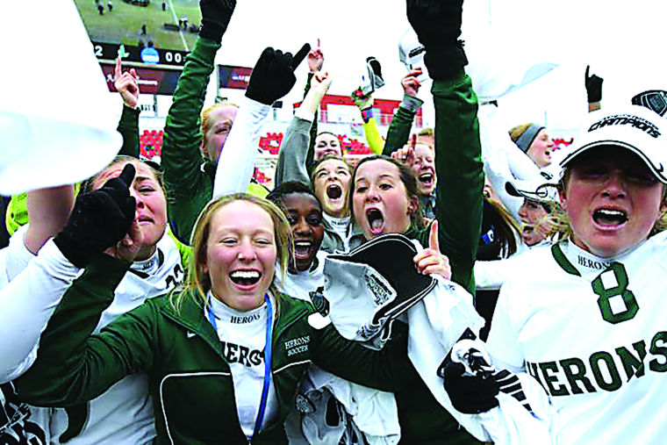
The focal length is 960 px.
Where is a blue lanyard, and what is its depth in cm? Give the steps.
Position in the image: (266, 357)
Opposite edges: (255, 434), (264, 294)
Size in the image = √((264 - 255)² + (434 - 294)²) = 140 px
Actual size ≈ 28.4 cm
Distance from the camera = focal length × actual size / size in the image = 960 × 28.4 / 140 = 194.7 cm
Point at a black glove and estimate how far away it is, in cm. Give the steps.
Position in the image: (98, 219)
Opposite edges: (68, 259), (133, 166)
Size in the image = √((133 - 68)² + (259 - 166)²) = 113 px
Actual size ≈ 19.0 cm
Distance from the camera = focal length × actual size / size in the image = 960 × 19.0 / 113 = 161.4 cm
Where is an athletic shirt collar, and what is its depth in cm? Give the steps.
Position in the image: (584, 260)
Opposite edges: (554, 256), (621, 262)
Size in the image = √((621 - 554)² + (262 - 256)²) = 67 px
Actual size ≈ 13.1 cm
Distance from the camera = focal length × actual size / size in the image = 960 × 13.1 / 67 = 187.7 cm
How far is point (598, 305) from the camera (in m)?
1.789
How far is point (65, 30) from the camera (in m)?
1.330
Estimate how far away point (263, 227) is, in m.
2.023
